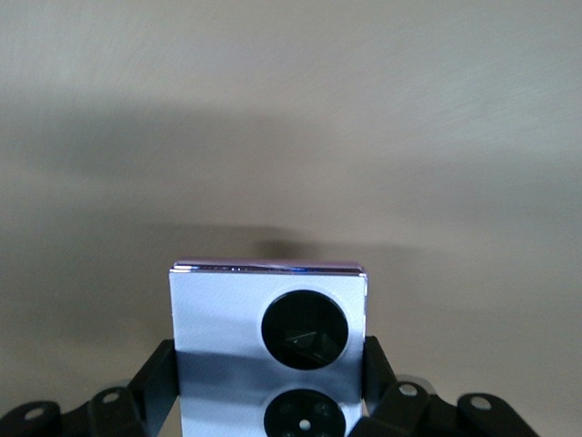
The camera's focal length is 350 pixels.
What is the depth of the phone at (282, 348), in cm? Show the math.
Physical size: about 7.1 cm
Edges: (175, 348), (362, 348)
Apparent size = 362 - 175 = 187 px
Depth = focal length * physical size / apparent size = 350 * 7.1 / 187 = 13.3 cm
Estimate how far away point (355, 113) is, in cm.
16.8
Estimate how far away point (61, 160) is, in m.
0.181
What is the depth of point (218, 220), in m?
0.185
